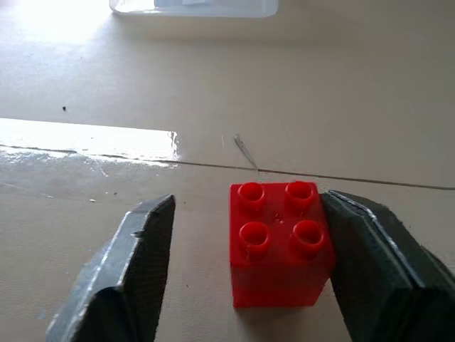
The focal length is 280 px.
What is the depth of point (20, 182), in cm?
15.0
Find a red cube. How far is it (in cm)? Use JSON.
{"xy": [281, 242], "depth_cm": 8.5}
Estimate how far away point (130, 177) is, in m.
0.15
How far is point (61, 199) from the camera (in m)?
0.14
